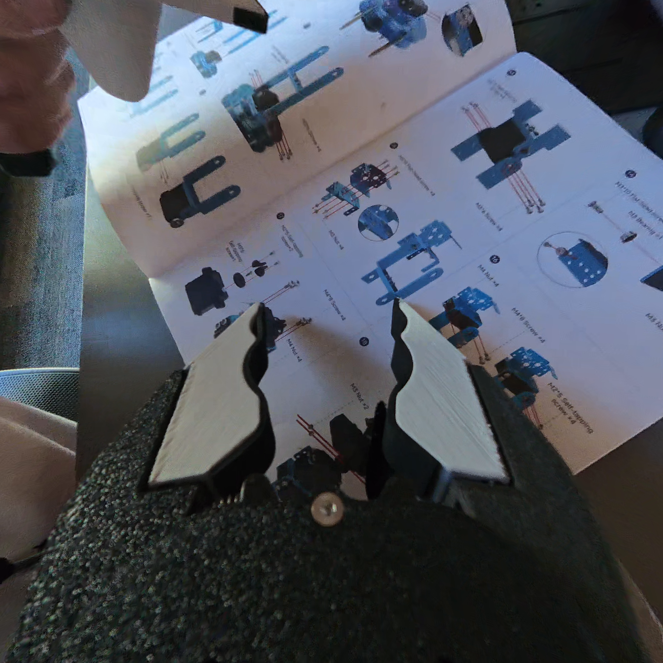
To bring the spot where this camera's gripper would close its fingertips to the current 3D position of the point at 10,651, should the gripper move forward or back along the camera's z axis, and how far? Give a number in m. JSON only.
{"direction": "back", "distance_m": 0.113}

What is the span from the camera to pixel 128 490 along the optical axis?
0.058 metres

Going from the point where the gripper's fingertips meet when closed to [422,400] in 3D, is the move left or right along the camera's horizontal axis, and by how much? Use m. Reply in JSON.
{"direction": "right", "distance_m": 0.027}

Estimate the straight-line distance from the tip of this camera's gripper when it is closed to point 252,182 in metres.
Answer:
0.099

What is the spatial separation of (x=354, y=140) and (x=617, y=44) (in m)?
0.178

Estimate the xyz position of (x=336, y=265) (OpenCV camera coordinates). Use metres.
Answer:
(0.003, -0.039, 0.163)

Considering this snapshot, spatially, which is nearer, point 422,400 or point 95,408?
point 422,400

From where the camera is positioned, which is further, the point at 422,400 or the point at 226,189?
the point at 226,189

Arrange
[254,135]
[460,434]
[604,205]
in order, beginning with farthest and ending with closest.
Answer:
[254,135] > [604,205] > [460,434]

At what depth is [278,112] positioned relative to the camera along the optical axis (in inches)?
7.20

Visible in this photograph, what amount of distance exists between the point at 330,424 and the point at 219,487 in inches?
3.22

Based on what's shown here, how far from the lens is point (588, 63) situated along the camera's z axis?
17.8cm

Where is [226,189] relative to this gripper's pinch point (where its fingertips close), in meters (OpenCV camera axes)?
(-0.067, -0.077, 0.027)

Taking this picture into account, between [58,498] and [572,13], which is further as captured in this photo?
[572,13]

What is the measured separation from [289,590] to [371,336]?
0.385ft

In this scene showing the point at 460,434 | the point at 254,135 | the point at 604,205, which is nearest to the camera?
the point at 460,434

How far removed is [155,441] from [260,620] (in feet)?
0.150

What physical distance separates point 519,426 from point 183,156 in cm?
23.2

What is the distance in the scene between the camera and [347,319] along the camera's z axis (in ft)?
0.506

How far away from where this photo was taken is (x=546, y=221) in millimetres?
154

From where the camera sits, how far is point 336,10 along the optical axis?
0.191m

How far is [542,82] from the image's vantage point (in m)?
0.176

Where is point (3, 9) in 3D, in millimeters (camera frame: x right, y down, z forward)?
(-114, -112, 97)

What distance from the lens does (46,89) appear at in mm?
137

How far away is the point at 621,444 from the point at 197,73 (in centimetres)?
33.7

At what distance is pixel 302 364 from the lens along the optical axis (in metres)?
0.151

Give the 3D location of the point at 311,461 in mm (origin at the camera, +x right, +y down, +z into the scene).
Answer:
(-10, 64, 137)
